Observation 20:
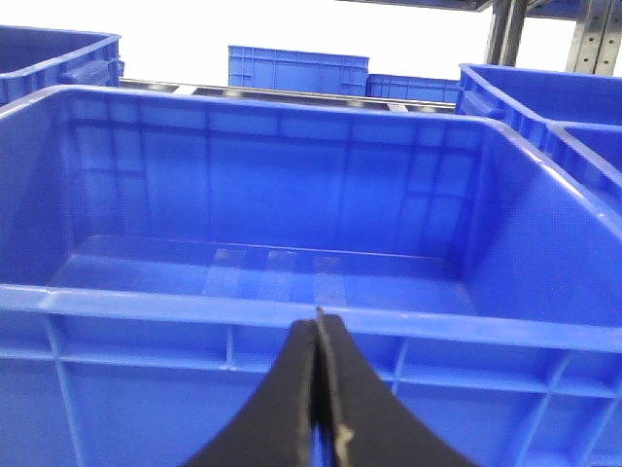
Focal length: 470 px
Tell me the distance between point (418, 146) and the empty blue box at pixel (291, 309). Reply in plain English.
That's roughly 0.300 m.
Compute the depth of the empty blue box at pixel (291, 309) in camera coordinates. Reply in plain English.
Roughly 0.183 m from the viewpoint.
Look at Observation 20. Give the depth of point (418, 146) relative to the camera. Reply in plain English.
Around 0.444 m.
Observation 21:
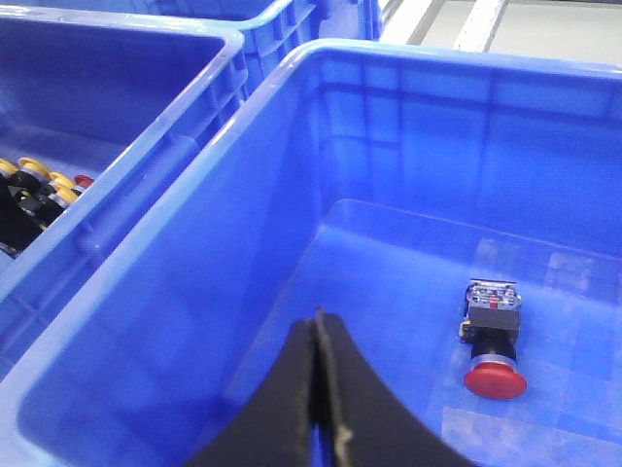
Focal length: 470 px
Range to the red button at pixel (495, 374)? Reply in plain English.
0.293 m, roughly.
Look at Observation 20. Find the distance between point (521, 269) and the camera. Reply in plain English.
Maybe 0.357 m.
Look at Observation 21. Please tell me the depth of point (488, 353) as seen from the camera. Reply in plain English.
Estimated at 0.302 m.
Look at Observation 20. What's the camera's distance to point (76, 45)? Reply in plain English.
Point (76, 45) sits about 0.673 m away.
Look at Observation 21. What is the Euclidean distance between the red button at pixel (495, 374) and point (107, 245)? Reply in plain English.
It's about 0.244 m.
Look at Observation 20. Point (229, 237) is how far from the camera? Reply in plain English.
It's 0.490 m away.
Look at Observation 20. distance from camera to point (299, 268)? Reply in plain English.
The depth is 0.466 m.
